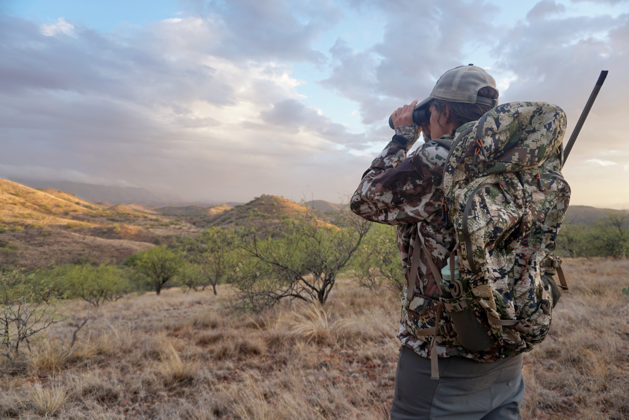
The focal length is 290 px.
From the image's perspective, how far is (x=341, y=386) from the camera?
131 inches

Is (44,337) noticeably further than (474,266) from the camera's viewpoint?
Yes

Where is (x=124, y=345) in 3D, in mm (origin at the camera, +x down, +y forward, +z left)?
(2359, 5062, 3305)

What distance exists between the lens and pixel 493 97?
139 centimetres

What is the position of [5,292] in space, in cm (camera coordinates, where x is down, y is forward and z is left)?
(138, 484, 514)

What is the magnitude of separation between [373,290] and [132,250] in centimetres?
4079

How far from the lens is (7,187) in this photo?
5475cm

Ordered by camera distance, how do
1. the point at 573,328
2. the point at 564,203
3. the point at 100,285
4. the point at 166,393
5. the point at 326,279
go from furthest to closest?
the point at 100,285, the point at 326,279, the point at 573,328, the point at 166,393, the point at 564,203

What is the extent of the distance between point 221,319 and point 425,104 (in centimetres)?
672

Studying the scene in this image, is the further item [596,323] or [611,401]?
[596,323]

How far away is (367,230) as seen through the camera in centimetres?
736

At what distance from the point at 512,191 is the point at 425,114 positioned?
1.94 ft

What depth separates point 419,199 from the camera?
1.24m

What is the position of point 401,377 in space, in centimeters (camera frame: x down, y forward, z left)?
(74, 129, -39)

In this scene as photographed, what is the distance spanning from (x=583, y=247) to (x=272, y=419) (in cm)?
2795

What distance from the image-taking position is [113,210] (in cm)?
7281

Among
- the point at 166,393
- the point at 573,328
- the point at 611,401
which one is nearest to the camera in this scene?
the point at 611,401

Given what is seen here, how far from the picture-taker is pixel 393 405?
132 cm

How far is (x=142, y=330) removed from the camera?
6367 millimetres

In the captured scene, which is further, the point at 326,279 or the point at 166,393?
the point at 326,279

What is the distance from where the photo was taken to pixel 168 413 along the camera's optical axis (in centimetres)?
297

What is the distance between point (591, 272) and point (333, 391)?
13226mm

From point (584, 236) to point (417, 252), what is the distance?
28577 millimetres
